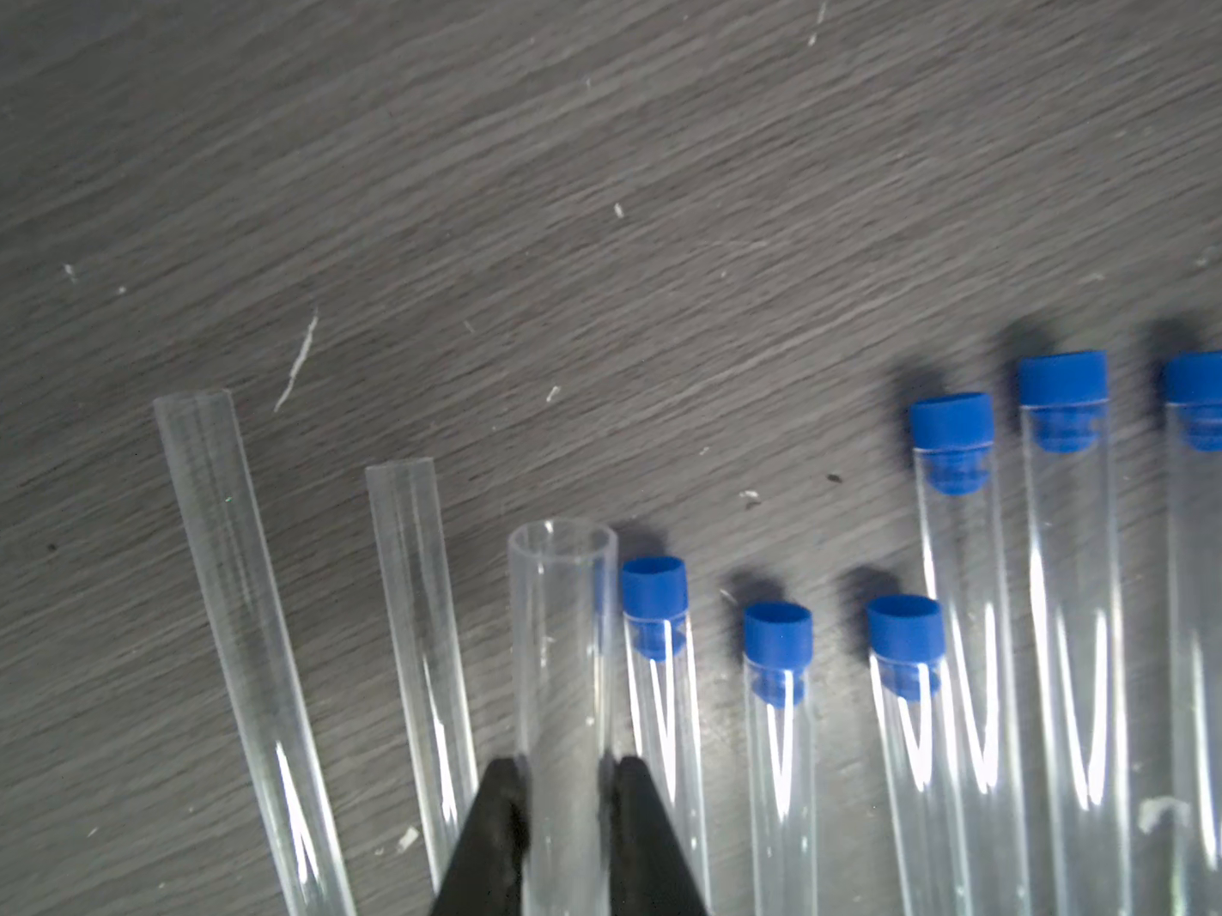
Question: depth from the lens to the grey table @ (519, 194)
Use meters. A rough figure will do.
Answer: 0.13

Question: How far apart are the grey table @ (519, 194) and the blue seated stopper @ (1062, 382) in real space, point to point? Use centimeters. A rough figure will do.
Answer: 13

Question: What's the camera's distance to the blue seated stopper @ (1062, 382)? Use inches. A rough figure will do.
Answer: 5

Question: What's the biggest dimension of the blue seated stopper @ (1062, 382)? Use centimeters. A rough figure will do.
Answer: 2

